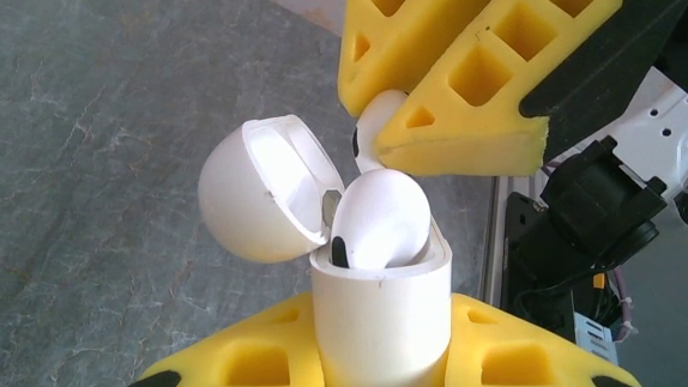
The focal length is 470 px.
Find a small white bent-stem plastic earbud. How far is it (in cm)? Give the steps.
Location: (381, 221)
Endpoints: (333, 219), (429, 219)
Size in the image = 429 − 333 = 96 px
Physical size ≈ 1.5 cm
Distance = focal length × physical size / size in the image = 470 × 1.5 / 96 = 7.3 cm
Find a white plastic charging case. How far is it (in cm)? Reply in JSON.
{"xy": [270, 217], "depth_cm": 6.2}
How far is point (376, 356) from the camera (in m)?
0.063
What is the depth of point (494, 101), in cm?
9.2
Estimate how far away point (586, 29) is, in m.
0.083
